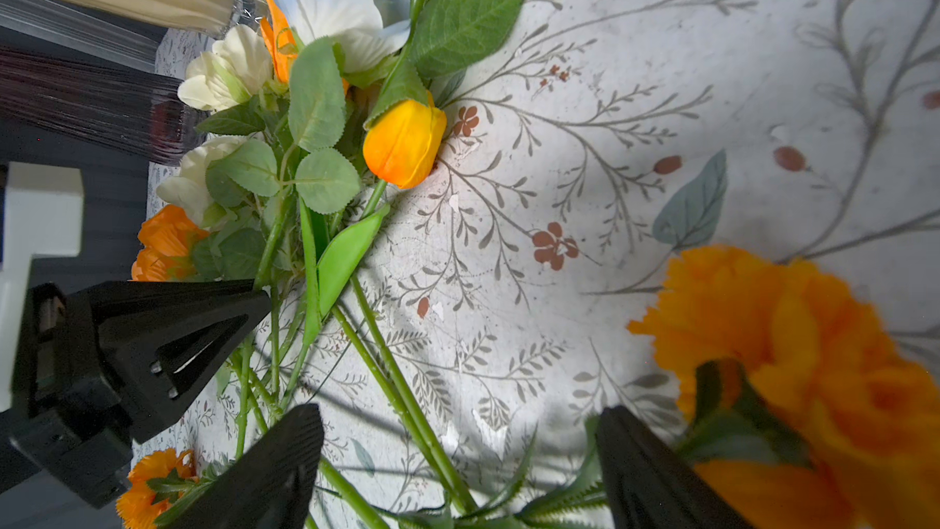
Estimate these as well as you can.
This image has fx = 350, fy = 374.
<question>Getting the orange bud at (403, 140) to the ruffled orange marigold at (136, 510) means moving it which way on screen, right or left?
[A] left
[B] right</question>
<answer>A</answer>
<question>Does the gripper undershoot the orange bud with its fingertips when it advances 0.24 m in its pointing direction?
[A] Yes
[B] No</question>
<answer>B</answer>
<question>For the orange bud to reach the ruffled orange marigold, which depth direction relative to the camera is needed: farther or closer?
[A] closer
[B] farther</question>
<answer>B</answer>
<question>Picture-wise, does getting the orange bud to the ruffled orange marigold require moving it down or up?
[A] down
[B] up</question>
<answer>A</answer>
